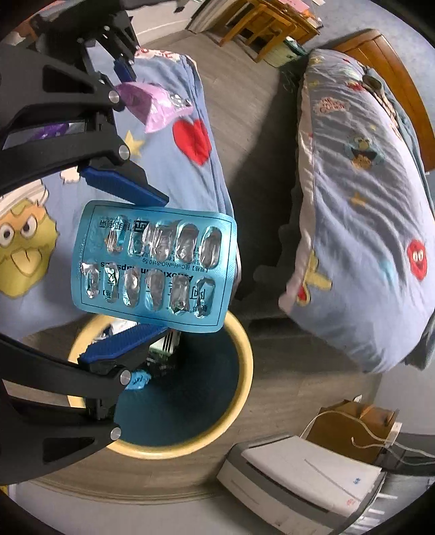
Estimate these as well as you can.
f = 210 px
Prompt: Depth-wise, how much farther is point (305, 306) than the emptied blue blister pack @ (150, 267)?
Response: Approx. 0.125 meters

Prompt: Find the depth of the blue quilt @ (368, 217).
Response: Approx. 0.294 meters

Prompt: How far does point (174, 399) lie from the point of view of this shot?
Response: Approx. 0.333 meters

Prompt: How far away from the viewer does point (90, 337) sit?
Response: Approx. 0.177 meters

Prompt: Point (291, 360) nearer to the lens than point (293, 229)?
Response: No

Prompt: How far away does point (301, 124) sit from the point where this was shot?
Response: Approx. 0.570 meters

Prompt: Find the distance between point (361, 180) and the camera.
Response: Approx. 0.347 meters

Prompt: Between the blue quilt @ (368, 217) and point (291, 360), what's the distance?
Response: Approx. 0.644 meters

